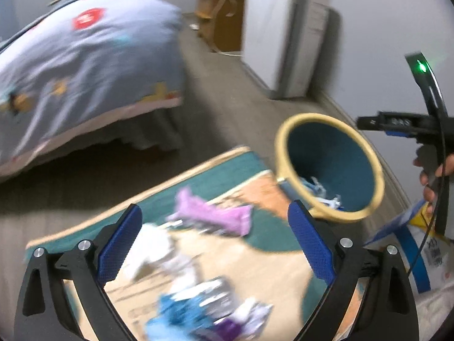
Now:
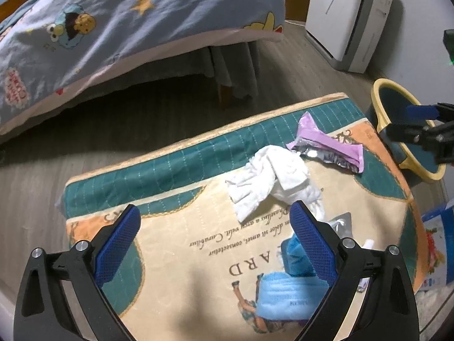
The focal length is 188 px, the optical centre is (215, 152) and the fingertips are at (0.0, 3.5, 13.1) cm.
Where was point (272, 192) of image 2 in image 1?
[146, 262]
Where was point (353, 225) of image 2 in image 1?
[233, 284]
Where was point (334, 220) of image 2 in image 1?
[208, 282]
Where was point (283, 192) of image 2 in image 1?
[152, 263]
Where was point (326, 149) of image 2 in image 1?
[200, 221]
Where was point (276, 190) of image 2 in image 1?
[146, 261]
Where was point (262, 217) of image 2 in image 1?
[148, 277]
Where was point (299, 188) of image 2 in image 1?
[163, 260]
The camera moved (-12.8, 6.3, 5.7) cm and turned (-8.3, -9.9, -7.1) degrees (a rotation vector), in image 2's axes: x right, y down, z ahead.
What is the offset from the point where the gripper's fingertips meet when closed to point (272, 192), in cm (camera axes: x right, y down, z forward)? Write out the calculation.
In image 1: (146, 262)
Lens distortion: too large to triangulate
Estimated depth ~ 18.7 cm
Right of the camera ~ 5.9 cm
Down from the camera ~ 4.2 cm
From the fingertips = (right, down, depth) - fingertips = (5.9, 4.2, 18.7) - (0.0, 3.5, 13.1) = (5.9, 0.7, 5.6) cm
Between the fingers? no
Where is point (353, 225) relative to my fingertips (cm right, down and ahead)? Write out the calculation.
In image 1: (233, 284)
Lens distortion: too large to triangulate
Estimated depth ~ 17.9 cm
Right of the camera ~ 17.6 cm
Down from the camera ~ 9.2 cm
From the fingertips = (right, down, depth) - fingertips = (17.6, 9.2, 17.9) - (0.0, 3.5, 13.1) = (17.6, 5.7, 4.8) cm
Between the fingers? no
